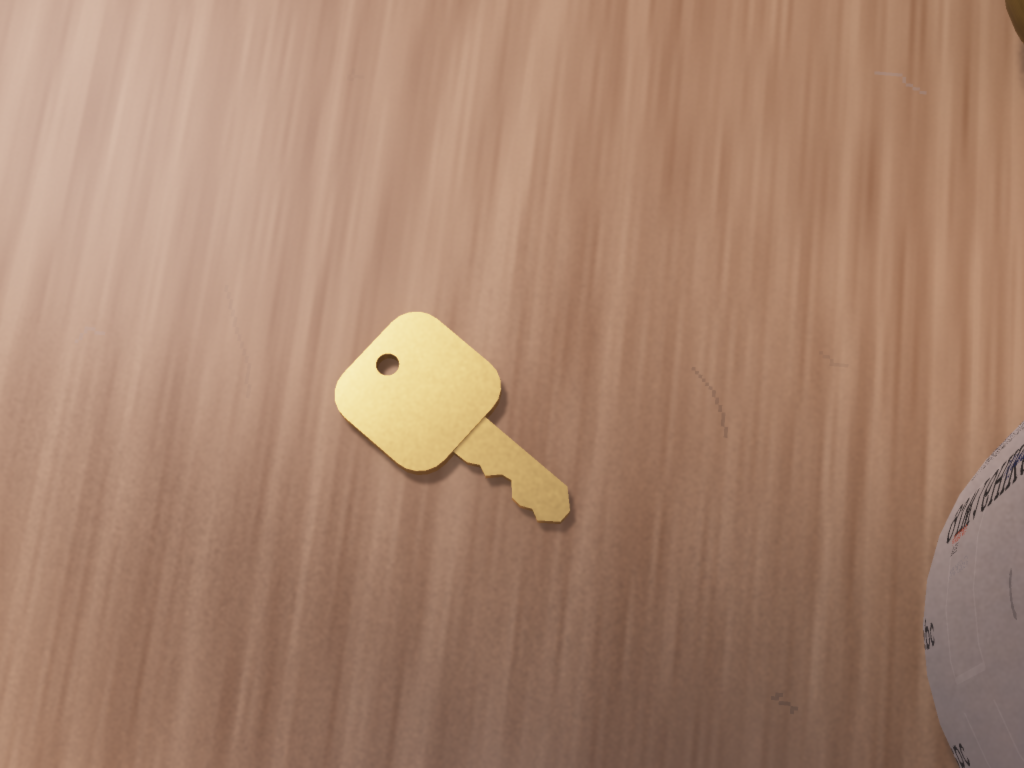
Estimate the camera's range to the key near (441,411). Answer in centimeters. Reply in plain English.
That's 27.3cm.

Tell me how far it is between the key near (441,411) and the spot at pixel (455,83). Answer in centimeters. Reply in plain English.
That's roughly 6.3cm.

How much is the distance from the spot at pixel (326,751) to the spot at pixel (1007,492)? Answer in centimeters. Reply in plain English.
Around 11.4cm.

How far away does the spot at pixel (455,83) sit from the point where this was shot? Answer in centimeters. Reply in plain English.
Roughly 29.5cm.

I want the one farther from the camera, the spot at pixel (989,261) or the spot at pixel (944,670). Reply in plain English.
The spot at pixel (989,261).

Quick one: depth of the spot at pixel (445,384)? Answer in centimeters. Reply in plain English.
27.5cm.

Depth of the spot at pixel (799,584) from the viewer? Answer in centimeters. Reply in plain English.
It's 26.6cm away.

